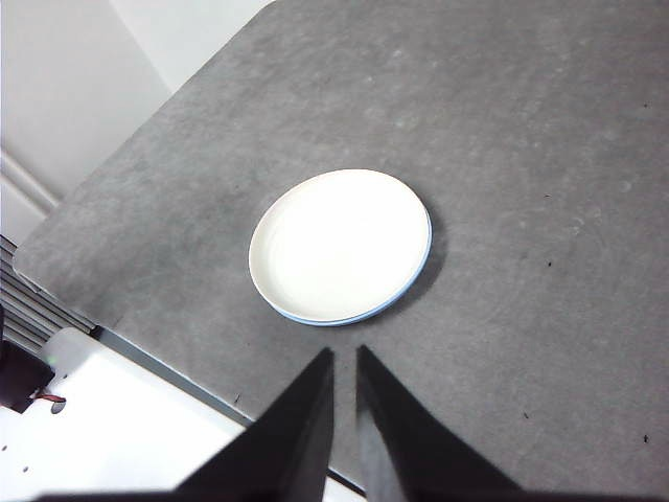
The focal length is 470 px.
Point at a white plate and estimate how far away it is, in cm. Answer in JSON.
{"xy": [340, 246], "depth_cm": 53.5}
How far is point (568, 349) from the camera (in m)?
0.396
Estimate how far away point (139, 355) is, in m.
0.551
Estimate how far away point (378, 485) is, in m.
0.091
